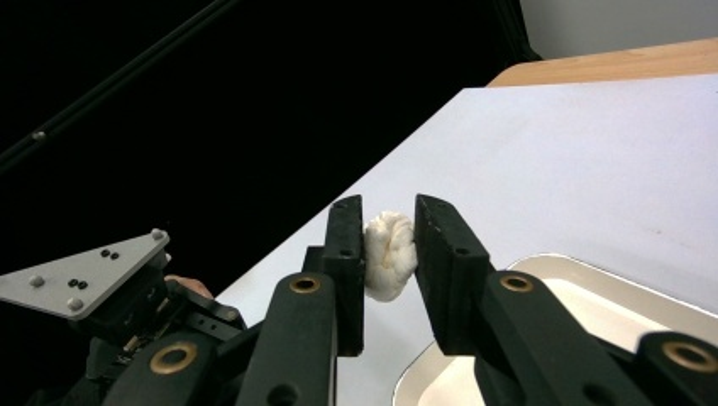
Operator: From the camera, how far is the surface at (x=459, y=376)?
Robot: From the lens, the surface at (x=459, y=376) is about 23.0 cm away.
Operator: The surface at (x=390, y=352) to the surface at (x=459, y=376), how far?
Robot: The surface at (x=390, y=352) and the surface at (x=459, y=376) are 6.3 cm apart.
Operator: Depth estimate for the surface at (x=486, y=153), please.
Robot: From the viewpoint of this photo, the surface at (x=486, y=153) is 41.3 cm away.
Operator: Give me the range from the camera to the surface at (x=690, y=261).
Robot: The surface at (x=690, y=261) lies at roughly 20.5 cm from the camera.
